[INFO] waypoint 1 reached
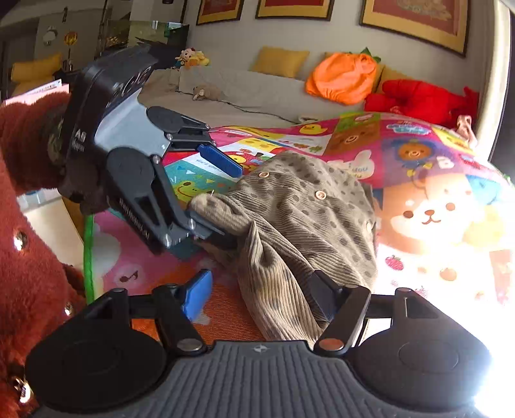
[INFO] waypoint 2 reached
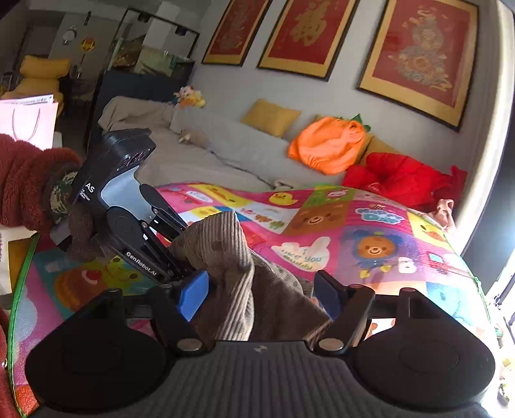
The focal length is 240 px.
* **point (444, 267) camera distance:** 383 millimetres
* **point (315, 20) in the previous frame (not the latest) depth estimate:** 1208 millimetres
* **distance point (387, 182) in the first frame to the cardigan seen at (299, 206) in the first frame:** 317 millimetres
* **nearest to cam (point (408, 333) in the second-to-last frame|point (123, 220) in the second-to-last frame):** point (408, 333) in the second-to-last frame
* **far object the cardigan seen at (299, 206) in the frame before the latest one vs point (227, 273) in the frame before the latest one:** the cardigan seen at (299, 206) in the frame before the latest one
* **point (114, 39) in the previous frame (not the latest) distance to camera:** 1574 millimetres
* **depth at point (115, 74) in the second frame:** 1663 millimetres
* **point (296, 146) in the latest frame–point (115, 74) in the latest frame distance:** 1879 millimetres
